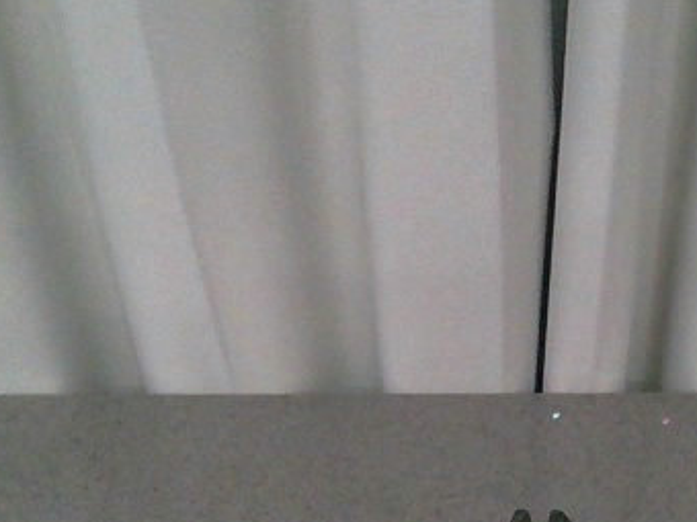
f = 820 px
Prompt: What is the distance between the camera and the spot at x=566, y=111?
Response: Around 0.552m

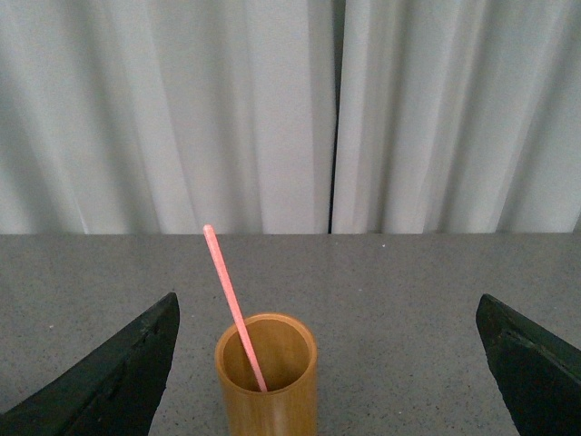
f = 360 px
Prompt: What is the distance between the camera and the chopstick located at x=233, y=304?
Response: Around 0.302m

